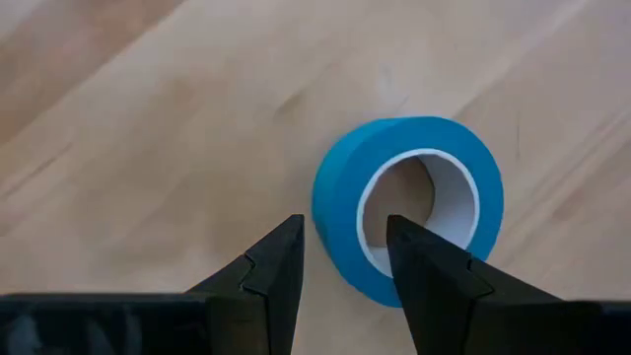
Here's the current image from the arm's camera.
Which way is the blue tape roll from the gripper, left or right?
Right

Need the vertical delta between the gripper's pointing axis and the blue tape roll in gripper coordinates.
Up by 34 millimetres

